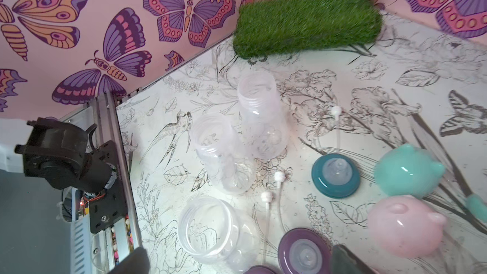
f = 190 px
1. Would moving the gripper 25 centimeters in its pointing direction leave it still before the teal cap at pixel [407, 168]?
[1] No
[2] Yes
1
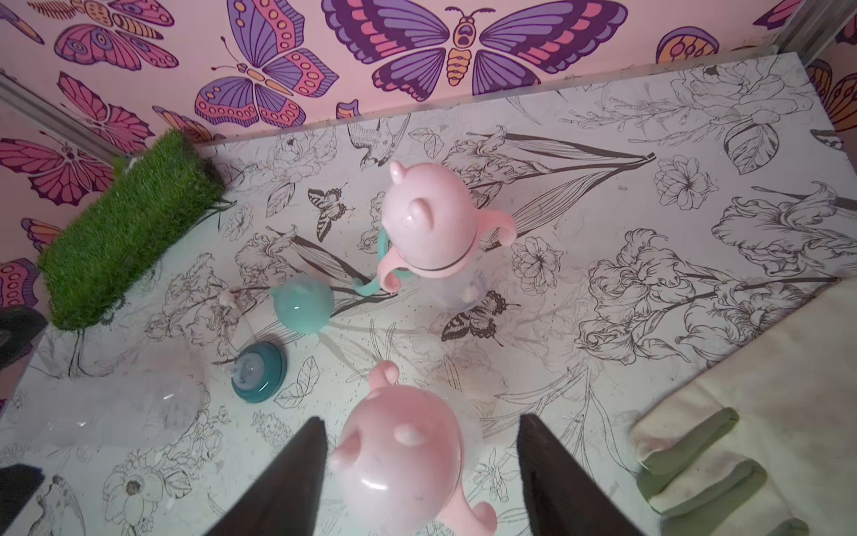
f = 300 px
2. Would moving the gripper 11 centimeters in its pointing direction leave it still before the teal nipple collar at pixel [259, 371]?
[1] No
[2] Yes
2
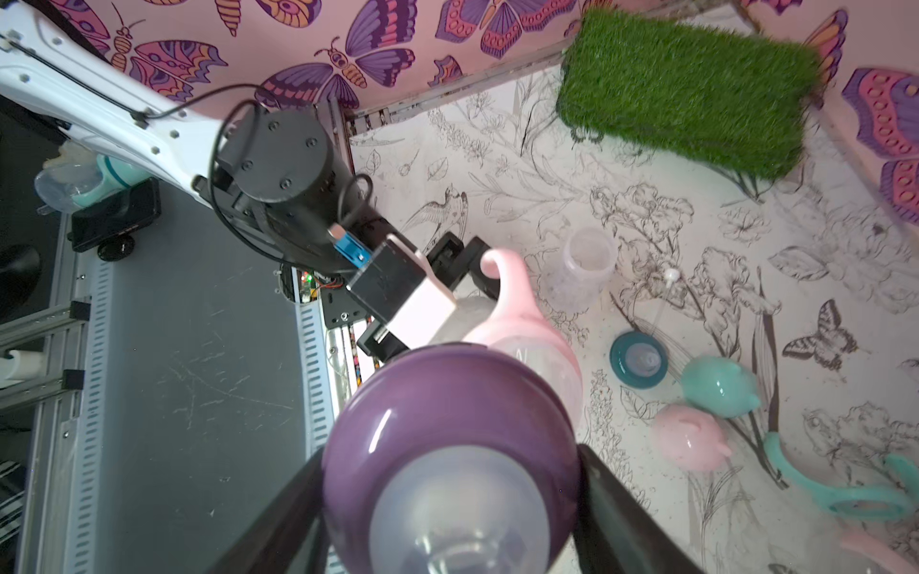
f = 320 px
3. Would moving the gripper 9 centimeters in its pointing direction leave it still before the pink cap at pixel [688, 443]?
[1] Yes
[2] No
1
